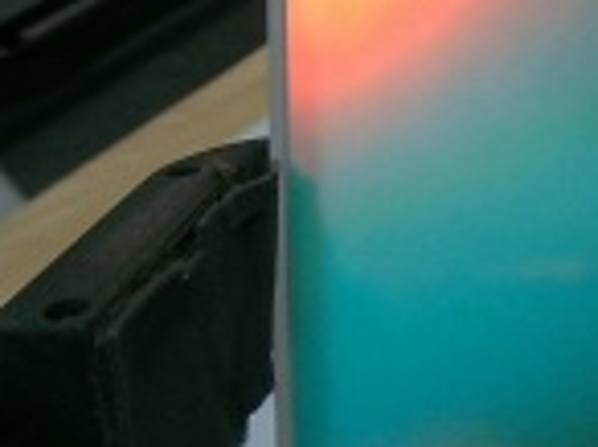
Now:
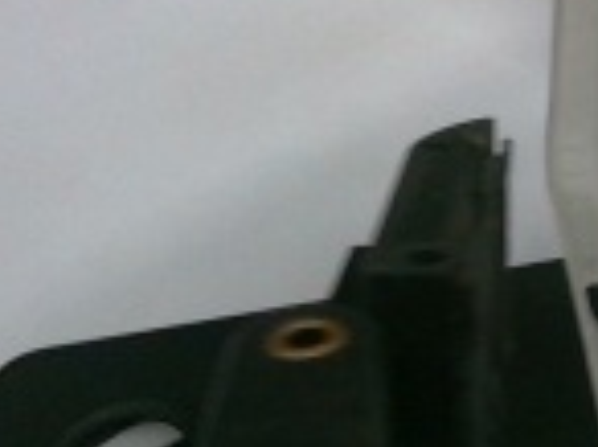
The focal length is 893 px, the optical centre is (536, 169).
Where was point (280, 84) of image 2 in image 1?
hidden
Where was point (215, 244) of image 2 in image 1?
hidden
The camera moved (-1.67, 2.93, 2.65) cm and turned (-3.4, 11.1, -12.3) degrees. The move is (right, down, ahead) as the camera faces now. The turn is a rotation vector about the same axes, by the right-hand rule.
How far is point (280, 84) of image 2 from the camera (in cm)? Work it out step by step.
In image 1: hidden, so can't triangulate
Depth by eye ≈ 30.3 cm
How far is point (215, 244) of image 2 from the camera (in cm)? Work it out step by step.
In image 1: hidden, so can't triangulate
Depth by eye ≈ 25.2 cm
